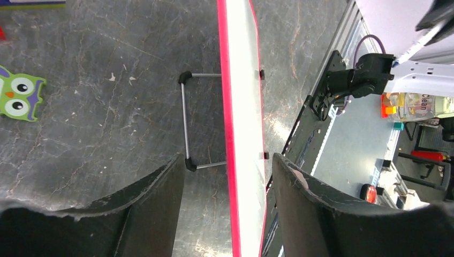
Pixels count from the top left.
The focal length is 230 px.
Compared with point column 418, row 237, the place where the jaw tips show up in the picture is higher.
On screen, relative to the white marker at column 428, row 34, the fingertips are lower.
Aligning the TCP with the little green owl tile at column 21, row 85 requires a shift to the left.
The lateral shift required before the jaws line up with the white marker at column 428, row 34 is 184mm right.
